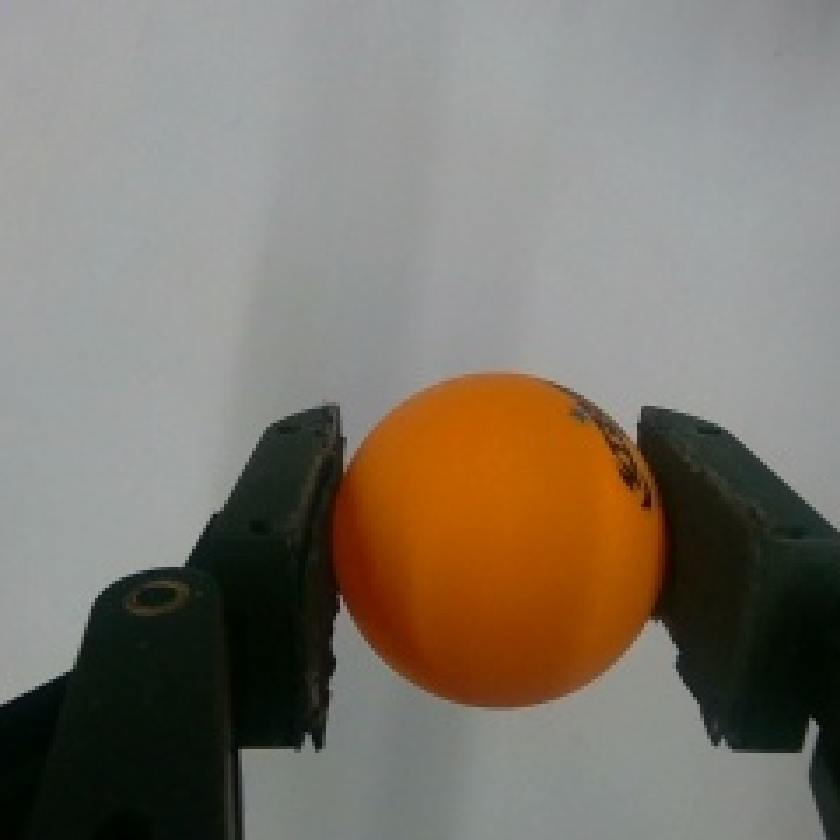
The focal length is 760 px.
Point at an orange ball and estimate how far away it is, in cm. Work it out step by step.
Position in the image: (498, 526)
Edges: (381, 423), (614, 656)
Size in pixels = sqrt((614 - 381)^2 + (656 - 423)^2) = 330 px
True size ≈ 3.3 cm
Depth = focal length * true size / size in pixels = 760 * 3.3 / 330 = 7.6 cm
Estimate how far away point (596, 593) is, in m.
0.07
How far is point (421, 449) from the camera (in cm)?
7.5
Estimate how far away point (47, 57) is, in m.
0.38
